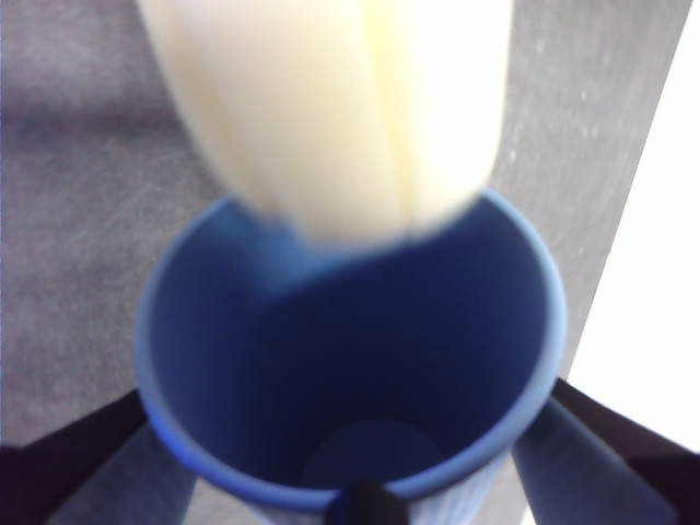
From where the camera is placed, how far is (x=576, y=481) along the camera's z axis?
9.1 centimetres

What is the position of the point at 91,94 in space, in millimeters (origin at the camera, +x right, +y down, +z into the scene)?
(-75, -47, 139)

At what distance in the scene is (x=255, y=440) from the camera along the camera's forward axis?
0.127 m

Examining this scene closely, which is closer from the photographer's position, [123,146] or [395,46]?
[395,46]

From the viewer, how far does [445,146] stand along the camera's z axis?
10.9 centimetres

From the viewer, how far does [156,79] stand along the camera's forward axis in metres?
0.152

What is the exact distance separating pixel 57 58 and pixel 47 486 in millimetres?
113

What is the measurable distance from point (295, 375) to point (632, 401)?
2.274 feet

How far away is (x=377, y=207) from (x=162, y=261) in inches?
1.80

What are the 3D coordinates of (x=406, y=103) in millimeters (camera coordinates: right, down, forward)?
(9, -31, 97)

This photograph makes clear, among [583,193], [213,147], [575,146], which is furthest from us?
[583,193]

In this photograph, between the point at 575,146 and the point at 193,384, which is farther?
the point at 575,146

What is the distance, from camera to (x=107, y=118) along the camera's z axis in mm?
145

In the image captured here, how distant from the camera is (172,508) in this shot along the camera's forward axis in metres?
0.101

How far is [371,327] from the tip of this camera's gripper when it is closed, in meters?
0.013

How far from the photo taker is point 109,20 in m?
0.136

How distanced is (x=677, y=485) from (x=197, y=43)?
0.347 ft

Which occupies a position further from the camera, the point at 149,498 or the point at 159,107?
the point at 159,107

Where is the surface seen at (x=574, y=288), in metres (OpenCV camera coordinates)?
(0.265, 0.033, 0.609)

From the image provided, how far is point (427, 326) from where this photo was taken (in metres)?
0.137

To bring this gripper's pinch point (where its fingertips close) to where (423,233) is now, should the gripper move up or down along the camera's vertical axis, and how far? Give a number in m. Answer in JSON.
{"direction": "up", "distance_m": 0.033}

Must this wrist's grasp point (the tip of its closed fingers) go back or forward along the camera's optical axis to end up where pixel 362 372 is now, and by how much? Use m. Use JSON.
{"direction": "forward", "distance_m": 0.022}

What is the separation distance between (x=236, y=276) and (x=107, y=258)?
70mm

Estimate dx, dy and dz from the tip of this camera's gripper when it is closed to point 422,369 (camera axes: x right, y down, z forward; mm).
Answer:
(19, 6, 14)

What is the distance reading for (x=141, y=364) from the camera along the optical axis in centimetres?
8.1

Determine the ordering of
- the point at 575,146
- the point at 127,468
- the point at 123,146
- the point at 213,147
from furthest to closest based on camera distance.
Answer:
the point at 575,146 → the point at 123,146 → the point at 213,147 → the point at 127,468

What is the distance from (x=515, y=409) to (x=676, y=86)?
659mm
